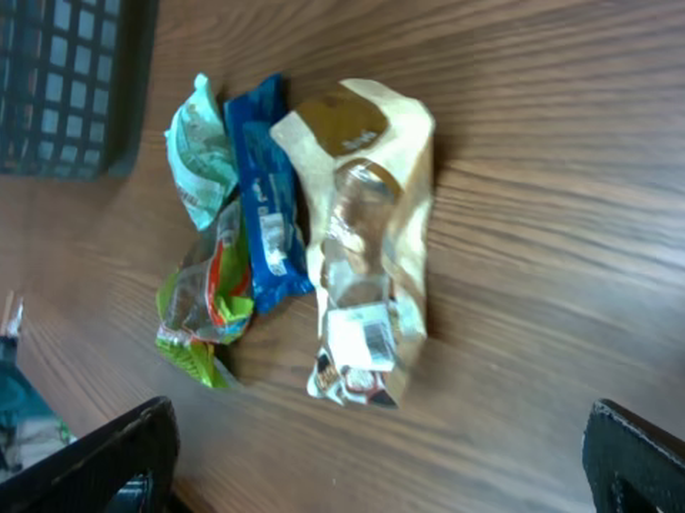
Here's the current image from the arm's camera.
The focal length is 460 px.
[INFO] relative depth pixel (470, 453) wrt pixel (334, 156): -6.4 cm.
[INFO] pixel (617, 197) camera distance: 22.8 cm.
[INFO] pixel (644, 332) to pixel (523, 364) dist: 6.6 cm.
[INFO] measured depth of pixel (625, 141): 22.6 cm.
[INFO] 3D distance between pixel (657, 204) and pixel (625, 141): 3.6 cm.
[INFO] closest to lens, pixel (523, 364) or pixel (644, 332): Pixel (644, 332).
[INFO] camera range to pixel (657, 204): 21.6 cm.
